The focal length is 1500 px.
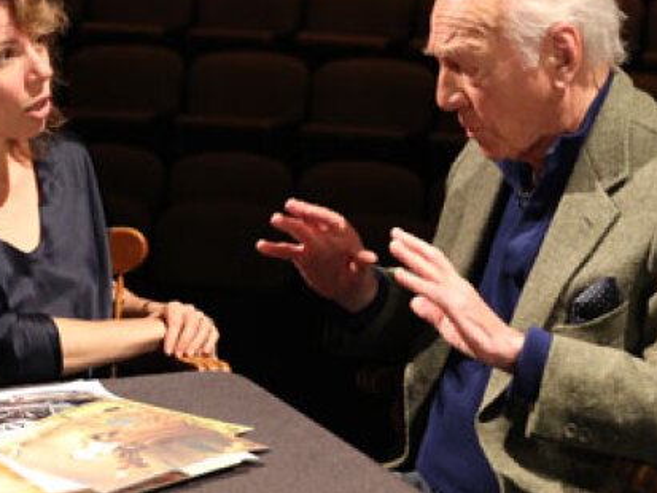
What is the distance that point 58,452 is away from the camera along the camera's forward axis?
4.12 ft

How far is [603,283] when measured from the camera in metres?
1.44

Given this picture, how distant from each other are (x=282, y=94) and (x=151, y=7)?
71 centimetres

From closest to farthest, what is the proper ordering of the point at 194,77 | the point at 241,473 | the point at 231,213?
the point at 241,473 < the point at 231,213 < the point at 194,77

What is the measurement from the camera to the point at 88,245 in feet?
6.18

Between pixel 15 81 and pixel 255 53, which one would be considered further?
pixel 255 53

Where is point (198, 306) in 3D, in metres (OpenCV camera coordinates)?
(-0.28, 0.13, 3.20)

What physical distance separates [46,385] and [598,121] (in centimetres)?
61

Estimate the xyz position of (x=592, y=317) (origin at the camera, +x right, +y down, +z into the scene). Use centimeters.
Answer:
(25, 7, 145)

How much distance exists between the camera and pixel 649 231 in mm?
1432

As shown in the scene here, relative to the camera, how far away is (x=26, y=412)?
1.36 m

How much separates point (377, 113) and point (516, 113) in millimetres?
2866

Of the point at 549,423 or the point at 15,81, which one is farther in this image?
the point at 15,81

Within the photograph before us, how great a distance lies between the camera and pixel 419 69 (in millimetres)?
4410

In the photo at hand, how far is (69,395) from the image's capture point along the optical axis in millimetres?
1435

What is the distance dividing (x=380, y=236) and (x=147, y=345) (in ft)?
6.09

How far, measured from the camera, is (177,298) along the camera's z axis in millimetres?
3330

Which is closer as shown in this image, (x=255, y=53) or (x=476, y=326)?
(x=476, y=326)

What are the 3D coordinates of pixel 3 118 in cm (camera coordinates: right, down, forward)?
(-38, -15, 176)

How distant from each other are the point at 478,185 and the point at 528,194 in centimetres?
12

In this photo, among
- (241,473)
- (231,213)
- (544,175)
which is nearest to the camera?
(241,473)

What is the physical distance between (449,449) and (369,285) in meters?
0.21

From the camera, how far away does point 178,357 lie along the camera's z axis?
1761 millimetres
